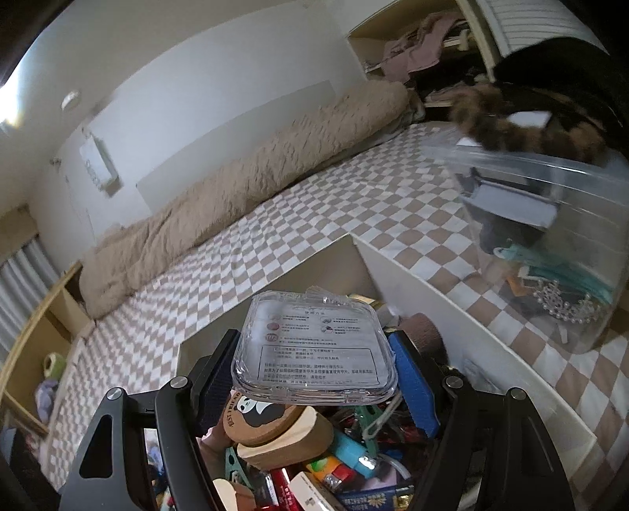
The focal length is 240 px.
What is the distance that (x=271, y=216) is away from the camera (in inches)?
30.03

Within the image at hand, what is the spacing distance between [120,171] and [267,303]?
134.7 cm

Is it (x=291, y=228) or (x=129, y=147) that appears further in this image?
(x=129, y=147)

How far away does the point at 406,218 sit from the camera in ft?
1.46

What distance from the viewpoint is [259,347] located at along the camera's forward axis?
3.97 inches

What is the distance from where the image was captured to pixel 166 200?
1.04m

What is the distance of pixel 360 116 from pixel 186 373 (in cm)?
98.6

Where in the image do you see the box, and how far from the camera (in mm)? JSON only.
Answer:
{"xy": [471, 326], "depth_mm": 133}

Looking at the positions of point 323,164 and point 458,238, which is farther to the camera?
point 323,164

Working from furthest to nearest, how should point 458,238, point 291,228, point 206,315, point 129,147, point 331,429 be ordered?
point 129,147 > point 291,228 > point 206,315 > point 458,238 > point 331,429

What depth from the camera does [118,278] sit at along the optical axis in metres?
0.82

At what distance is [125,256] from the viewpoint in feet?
2.79

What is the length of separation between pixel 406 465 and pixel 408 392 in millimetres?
99

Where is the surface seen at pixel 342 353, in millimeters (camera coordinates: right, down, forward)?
(11, 37, 102)

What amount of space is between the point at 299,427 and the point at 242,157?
100.1 centimetres

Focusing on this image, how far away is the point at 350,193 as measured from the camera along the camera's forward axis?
64.1cm

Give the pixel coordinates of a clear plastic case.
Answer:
(315, 350)

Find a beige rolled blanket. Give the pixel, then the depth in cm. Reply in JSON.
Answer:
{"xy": [255, 189], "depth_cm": 85.1}

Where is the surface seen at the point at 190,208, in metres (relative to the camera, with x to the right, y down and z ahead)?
(-0.532, -0.262, 0.901)

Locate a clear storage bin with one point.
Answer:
(550,235)

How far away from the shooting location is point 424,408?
6.6 centimetres
